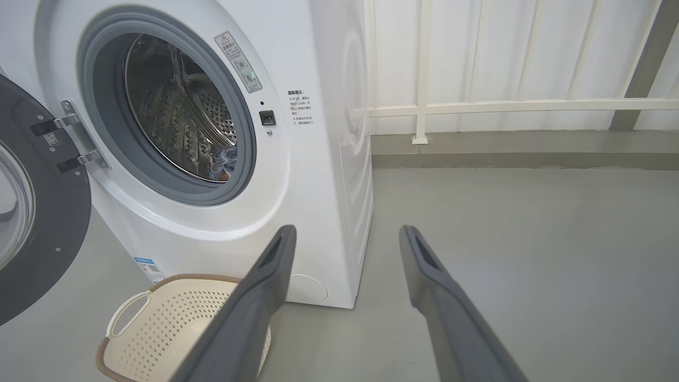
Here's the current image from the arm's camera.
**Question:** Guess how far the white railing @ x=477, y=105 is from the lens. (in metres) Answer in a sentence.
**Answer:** Looking through the camera, the white railing @ x=477, y=105 is about 1.056 metres away.

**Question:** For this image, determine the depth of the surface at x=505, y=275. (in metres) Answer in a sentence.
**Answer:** The estimated depth of the surface at x=505, y=275 from the camera is 0.621 metres.

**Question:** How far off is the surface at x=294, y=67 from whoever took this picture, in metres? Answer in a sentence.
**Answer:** The distance from the camera to the surface at x=294, y=67 is 0.319 metres.

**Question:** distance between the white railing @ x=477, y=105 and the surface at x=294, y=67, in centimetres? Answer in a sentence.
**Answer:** The direct distance between the white railing @ x=477, y=105 and the surface at x=294, y=67 works out to 98.0 centimetres.

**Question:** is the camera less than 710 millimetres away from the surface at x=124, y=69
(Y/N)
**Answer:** Y

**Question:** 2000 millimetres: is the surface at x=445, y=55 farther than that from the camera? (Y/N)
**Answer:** N

